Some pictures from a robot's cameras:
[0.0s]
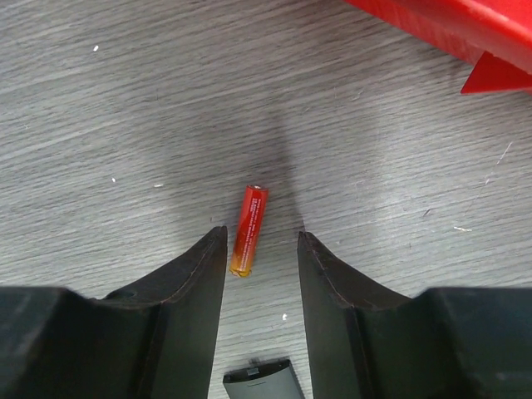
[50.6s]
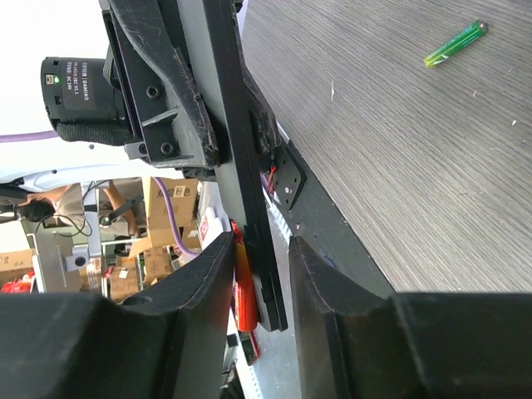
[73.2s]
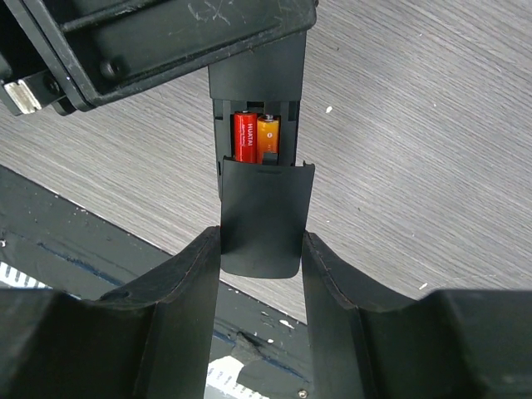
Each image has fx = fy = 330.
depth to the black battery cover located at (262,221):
13.9 cm.
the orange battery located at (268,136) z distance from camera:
14.2 cm.
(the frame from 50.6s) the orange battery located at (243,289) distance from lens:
13.8 cm.
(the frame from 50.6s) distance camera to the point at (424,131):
26.2 cm.
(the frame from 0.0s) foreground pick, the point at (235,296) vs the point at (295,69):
The point at (295,69).
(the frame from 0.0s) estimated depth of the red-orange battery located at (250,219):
14.4 cm.
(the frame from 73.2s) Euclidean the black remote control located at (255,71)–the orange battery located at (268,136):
2.8 cm.
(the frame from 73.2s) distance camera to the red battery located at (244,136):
14.2 cm.
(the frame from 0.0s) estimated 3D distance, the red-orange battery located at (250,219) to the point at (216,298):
3.8 cm.
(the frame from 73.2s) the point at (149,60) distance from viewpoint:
11.3 cm.
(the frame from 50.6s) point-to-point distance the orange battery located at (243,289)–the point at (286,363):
44.9 cm.
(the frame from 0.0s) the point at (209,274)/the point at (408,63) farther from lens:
The point at (408,63).
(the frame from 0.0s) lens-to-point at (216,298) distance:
12.3 cm.
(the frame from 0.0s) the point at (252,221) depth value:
14.5 cm.
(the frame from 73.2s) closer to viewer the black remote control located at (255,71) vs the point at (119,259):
The black remote control located at (255,71).
